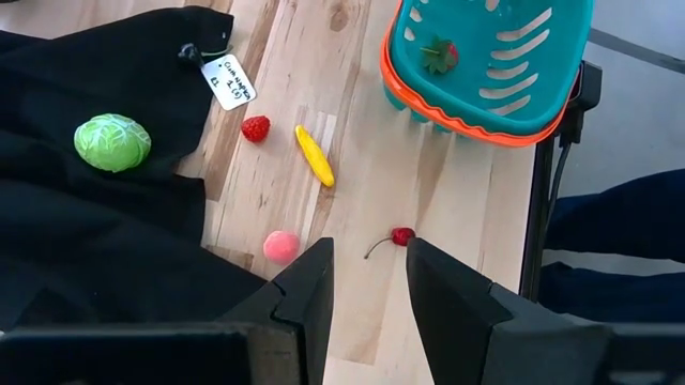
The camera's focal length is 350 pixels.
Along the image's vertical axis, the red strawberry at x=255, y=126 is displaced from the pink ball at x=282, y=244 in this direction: up.
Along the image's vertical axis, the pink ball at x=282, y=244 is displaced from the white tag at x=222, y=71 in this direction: down.
